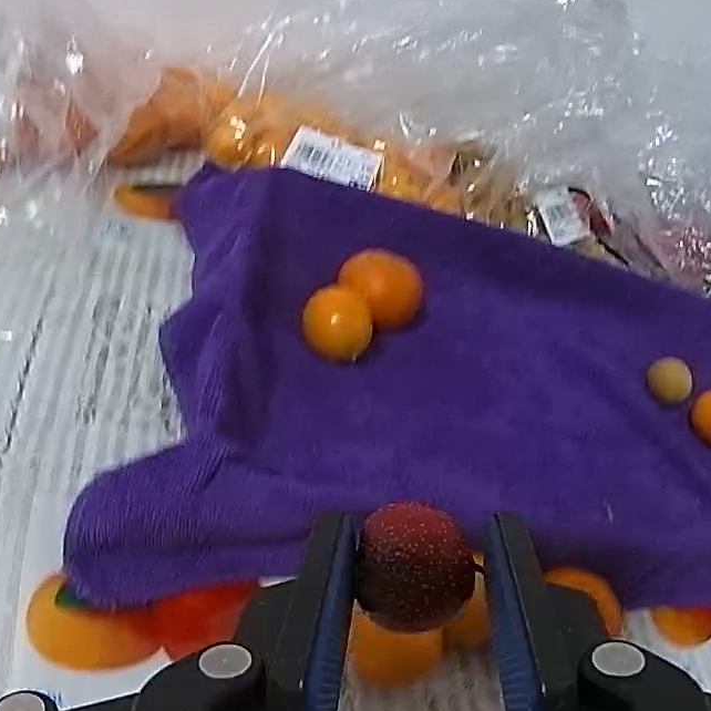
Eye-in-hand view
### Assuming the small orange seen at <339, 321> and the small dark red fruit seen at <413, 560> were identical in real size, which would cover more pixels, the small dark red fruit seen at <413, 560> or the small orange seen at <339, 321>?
the small dark red fruit

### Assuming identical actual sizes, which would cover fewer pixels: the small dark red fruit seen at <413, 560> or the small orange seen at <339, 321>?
the small orange

